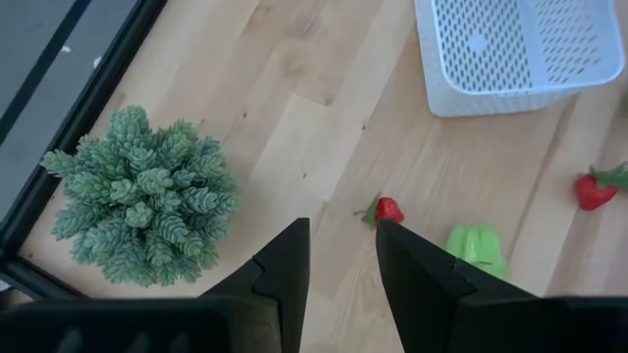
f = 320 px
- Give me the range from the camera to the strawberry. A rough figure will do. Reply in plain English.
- About 32 centimeters from the camera.
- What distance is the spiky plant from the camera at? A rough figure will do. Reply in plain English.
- Depth: 23 centimeters.
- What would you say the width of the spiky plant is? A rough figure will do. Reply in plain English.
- I'd say 14 centimeters.
